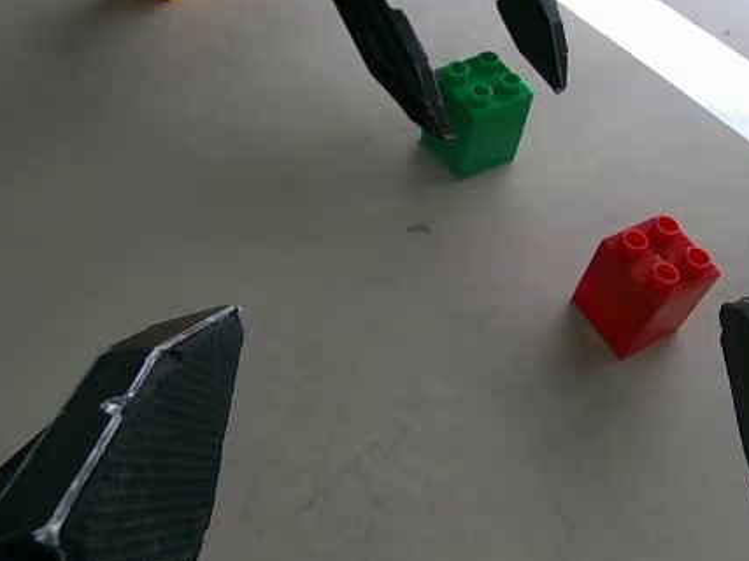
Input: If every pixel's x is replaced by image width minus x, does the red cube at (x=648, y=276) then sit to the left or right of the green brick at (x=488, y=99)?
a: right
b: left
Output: b: left
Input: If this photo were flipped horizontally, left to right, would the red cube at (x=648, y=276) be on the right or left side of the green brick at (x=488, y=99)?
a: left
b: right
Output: a: left
